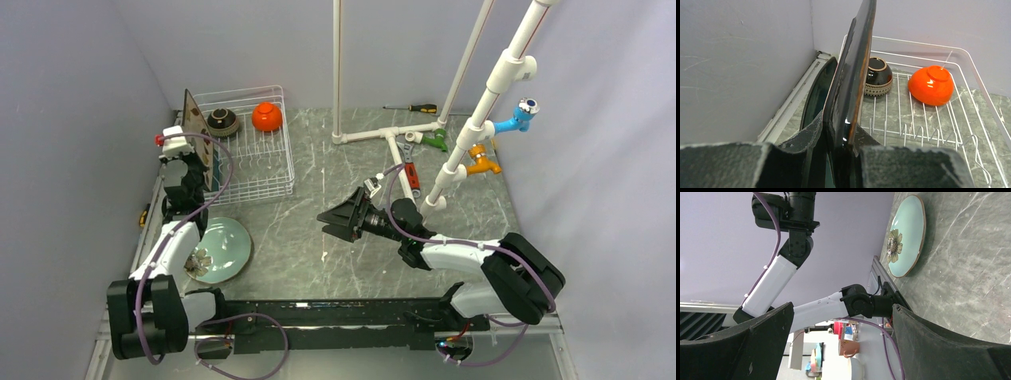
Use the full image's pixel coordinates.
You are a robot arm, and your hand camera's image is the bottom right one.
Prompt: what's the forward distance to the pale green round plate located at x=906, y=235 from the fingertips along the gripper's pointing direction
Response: 30.2 centimeters

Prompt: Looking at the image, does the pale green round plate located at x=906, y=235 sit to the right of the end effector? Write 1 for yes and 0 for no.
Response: 1

